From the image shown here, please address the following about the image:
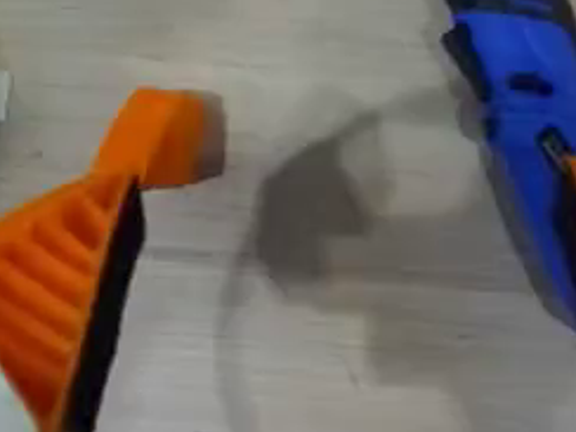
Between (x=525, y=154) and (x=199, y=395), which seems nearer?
(x=525, y=154)

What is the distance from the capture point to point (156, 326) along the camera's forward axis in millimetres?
403

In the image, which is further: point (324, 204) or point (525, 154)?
point (324, 204)

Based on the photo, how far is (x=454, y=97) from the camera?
382mm

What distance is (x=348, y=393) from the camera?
15.57 inches

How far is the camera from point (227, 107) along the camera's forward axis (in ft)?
1.289

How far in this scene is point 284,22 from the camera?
0.388m

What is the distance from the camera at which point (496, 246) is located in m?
0.384

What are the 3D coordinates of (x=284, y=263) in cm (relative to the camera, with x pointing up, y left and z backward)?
(-2.1, 0.1, -39.5)

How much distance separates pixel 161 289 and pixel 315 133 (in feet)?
0.327

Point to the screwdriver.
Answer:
(515,86)

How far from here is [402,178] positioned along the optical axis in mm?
387

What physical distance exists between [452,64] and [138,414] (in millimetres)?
213

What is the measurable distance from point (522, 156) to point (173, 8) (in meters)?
0.171

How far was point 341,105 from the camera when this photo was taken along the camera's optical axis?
387mm

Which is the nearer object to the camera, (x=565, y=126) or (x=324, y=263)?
(x=565, y=126)

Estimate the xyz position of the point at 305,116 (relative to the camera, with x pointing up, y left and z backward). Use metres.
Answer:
(0.045, -0.008, -0.389)

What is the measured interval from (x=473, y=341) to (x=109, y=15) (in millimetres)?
222
